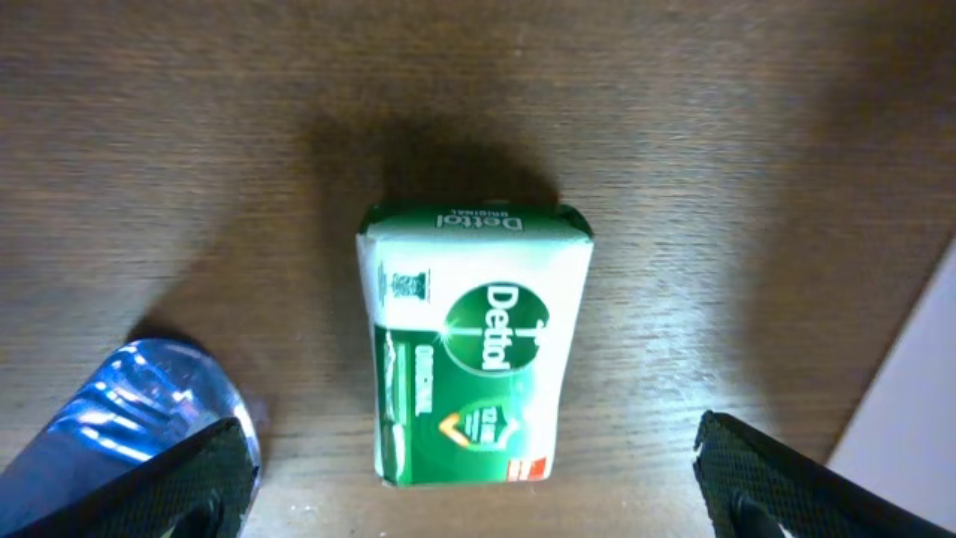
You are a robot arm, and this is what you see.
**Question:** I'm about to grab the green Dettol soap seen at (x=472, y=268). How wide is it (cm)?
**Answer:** About 5.1 cm.

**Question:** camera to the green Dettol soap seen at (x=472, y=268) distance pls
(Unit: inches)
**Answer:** Around 4.5 in.

